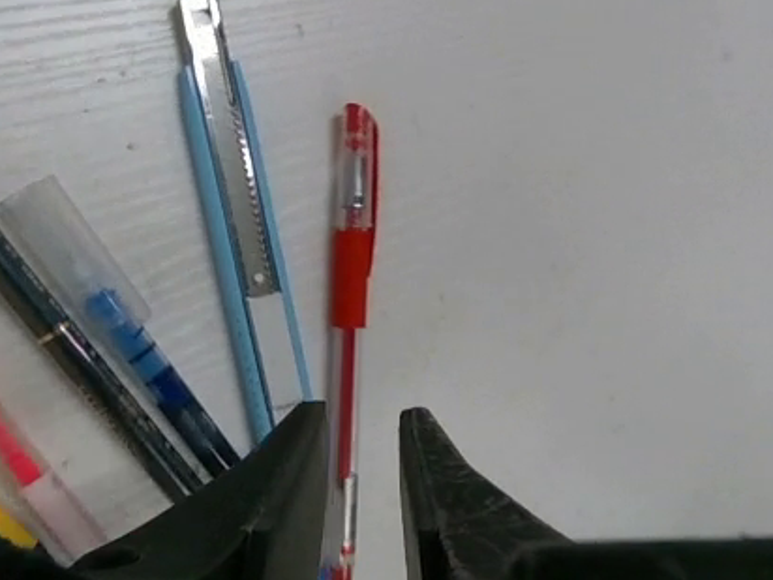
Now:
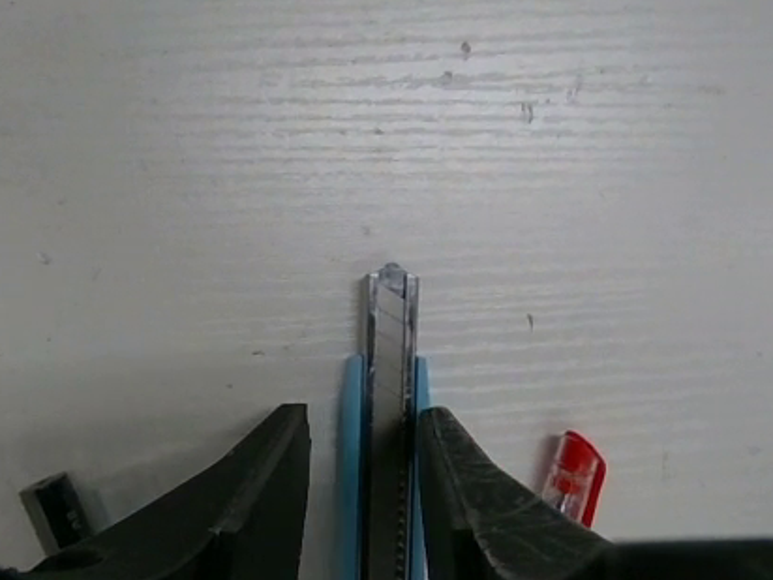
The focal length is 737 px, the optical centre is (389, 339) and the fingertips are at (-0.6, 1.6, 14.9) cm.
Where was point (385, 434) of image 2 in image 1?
[222, 122]
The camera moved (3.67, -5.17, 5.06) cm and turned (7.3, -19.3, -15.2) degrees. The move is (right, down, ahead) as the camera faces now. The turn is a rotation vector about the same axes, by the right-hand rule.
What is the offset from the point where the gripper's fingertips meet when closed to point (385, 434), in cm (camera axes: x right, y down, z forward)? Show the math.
In image 1: (222, 122)
Lens distortion: small
Corrected for the turn = (222, 122) rotated by (-7.3, 19.3, 15.2) degrees = (520, 220)
Disparity in y = 220 − 434 = -214 px
Pixels from centre = 220 − 339 = -119 px
Depth = (focal length × move down − pixels from centre × move ahead) / disparity = (737 × (-5.17) − (-119) × 5.06) / (-214) = (-3810.29 − (-602.14)) / (-214) = -3208.15 / (-214) = 15.0 cm
Right of the camera = (x − centre x) × depth / focal length = (385 − 389) × 15.0 / 737 = -0.1 cm
Down from the camera = (y − centre y) × depth / focal length = (434 − 339) × 15.0 / 737 = 1.9 cm
Offset = (right, down, depth) − fingertips = (-0.1, 1.9, 15.0) − (-0.6, 1.6, 14.9) = (0.5, 0.3, 0.1) cm
If I closed now, would that point be between the fingertips? yes
